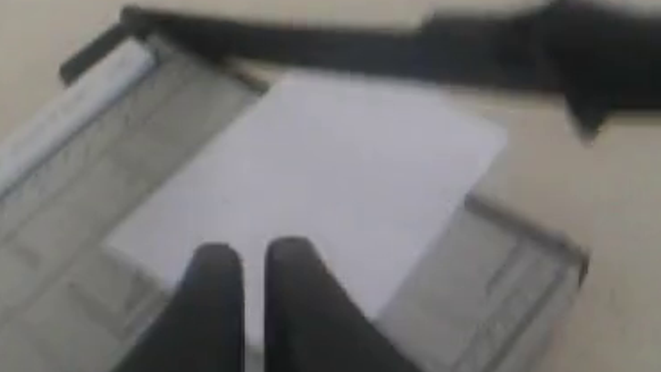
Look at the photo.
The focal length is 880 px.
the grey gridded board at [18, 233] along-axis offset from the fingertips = 215 mm
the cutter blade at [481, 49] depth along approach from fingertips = 153 mm
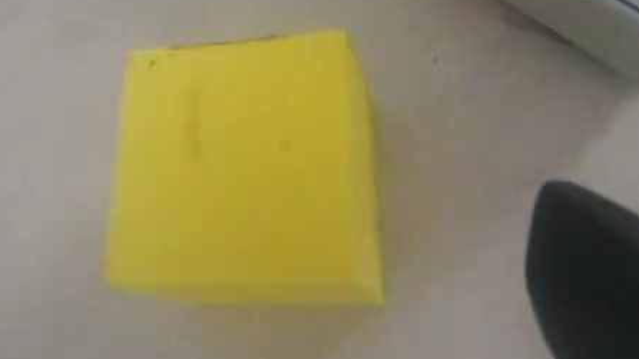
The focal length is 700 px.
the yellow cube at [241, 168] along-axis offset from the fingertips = 47 mm
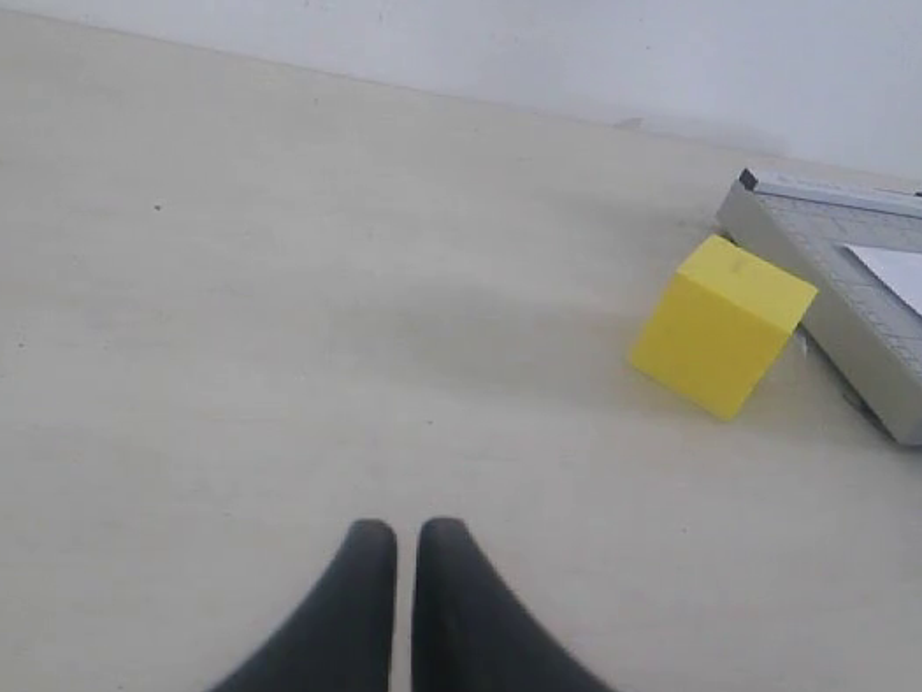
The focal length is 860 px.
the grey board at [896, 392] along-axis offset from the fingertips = 326 mm
